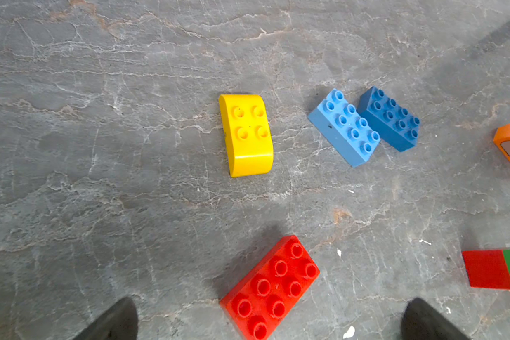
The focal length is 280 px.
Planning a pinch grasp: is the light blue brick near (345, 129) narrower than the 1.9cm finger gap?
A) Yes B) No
B)

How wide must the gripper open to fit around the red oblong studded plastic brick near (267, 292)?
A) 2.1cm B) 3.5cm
B)

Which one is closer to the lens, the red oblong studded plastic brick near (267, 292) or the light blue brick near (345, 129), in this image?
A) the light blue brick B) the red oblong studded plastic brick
B)

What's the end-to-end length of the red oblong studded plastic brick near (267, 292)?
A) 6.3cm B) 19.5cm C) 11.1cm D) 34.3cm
A)

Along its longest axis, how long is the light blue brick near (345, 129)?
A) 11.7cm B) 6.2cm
B)

